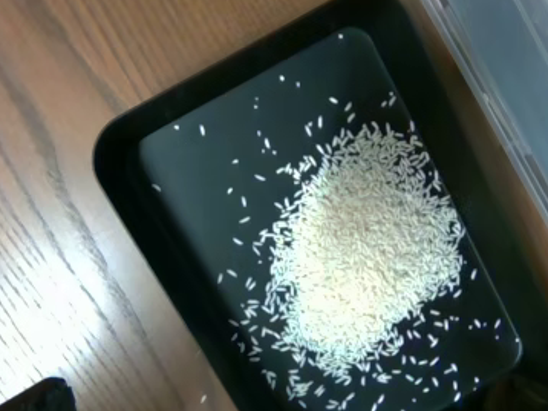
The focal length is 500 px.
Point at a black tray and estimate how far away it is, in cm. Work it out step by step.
Pixel: (348, 51)
Edges: (197, 341), (486, 182)
Span in the image = √((486 − 197)² + (341 − 182)²) = 330 px
True span ≈ 19.7 cm
Distance from the camera = focal length × true span / span in the image = 500 × 19.7 / 330 = 29.8 cm
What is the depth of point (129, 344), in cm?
31.1
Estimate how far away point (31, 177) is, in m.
0.294
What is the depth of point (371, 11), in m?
0.280
